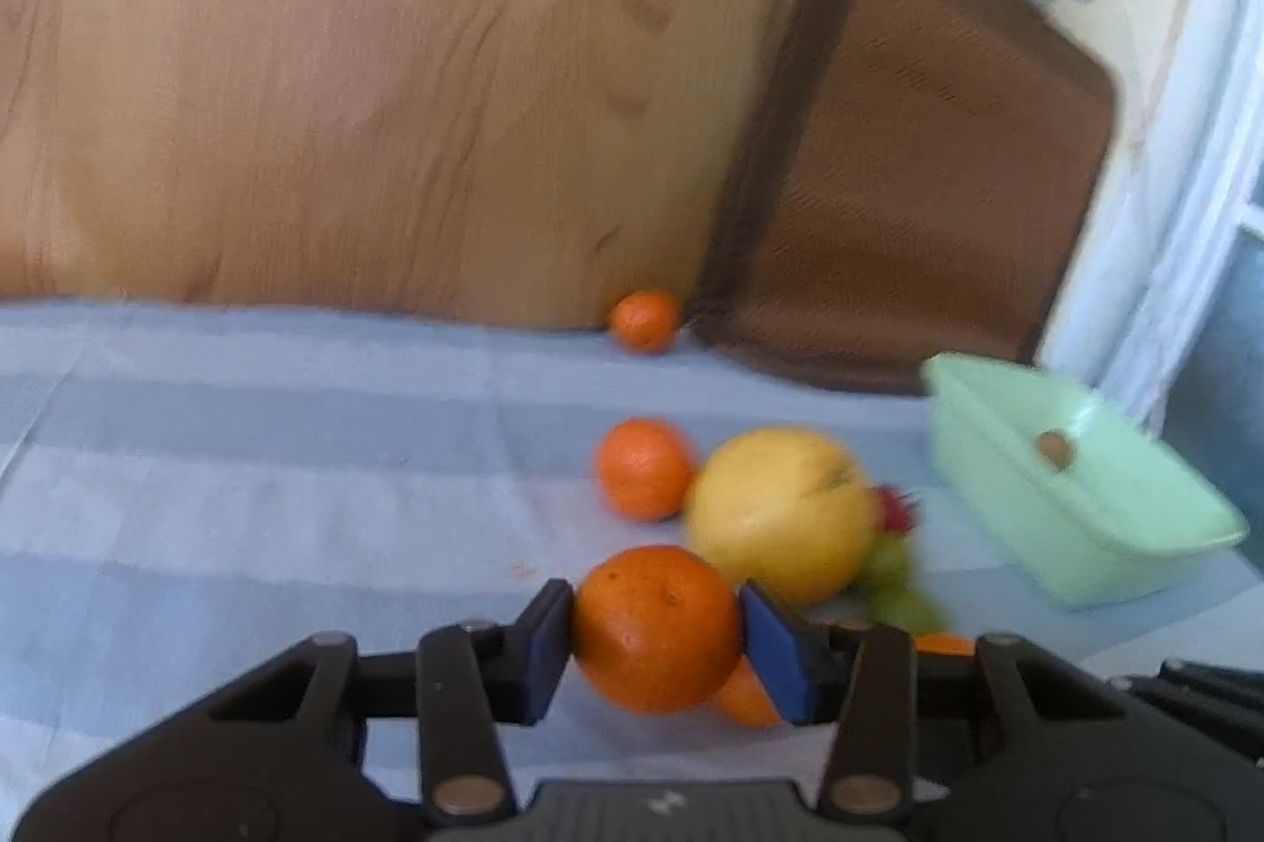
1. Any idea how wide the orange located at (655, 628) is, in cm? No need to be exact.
3cm
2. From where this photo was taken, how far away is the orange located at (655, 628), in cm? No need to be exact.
13cm
